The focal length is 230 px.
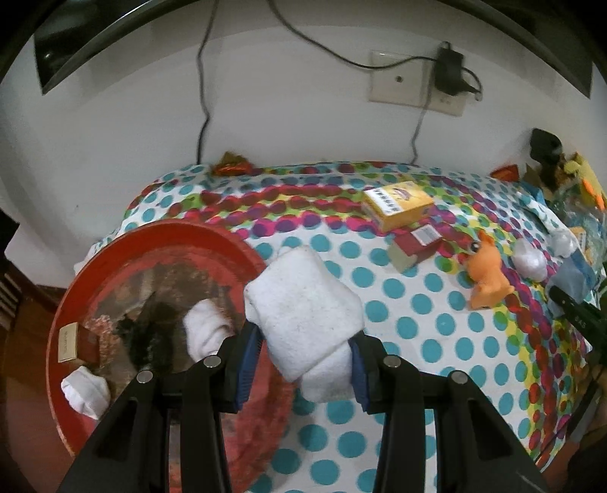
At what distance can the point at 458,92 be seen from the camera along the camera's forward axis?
8.42 inches

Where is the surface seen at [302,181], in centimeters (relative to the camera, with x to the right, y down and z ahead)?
(0.0, -11.6, 34.8)

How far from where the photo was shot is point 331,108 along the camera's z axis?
0.303 meters

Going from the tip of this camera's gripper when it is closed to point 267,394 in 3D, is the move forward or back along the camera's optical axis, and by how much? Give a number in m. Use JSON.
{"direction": "forward", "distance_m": 0.040}

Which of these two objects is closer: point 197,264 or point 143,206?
point 197,264

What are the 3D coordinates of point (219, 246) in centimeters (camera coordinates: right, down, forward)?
(-9.3, -1.2, 25.1)

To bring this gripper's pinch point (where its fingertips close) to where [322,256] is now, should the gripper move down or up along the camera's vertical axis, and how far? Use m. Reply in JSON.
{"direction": "up", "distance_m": 0.035}

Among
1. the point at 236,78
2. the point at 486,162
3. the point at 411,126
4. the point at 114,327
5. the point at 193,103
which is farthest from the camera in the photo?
the point at 486,162

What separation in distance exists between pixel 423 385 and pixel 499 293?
196 millimetres

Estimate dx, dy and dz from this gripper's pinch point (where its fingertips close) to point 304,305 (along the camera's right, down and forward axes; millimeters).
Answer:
(1, -15, -37)

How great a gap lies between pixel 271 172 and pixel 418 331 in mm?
318

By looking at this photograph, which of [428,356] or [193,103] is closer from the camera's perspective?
[428,356]

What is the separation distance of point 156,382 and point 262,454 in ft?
0.343

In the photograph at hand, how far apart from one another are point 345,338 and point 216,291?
0.185m

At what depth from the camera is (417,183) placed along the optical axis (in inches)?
13.37

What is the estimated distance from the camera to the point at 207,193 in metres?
0.329

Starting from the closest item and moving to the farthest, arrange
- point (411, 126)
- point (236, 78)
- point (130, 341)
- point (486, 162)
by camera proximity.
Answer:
point (130, 341) < point (236, 78) < point (411, 126) < point (486, 162)

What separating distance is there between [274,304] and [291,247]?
17.1 cm

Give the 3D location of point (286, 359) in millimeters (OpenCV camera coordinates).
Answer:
(-7, 43, 91)

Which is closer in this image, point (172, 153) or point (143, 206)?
point (143, 206)

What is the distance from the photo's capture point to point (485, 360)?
0.166 metres

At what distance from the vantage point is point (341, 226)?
0.936ft

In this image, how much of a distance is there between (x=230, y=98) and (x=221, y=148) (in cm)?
9.4

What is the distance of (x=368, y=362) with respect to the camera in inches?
2.94

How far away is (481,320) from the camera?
19.4cm

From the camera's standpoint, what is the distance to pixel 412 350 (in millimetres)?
187

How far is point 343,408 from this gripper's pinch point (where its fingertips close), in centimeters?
10.1
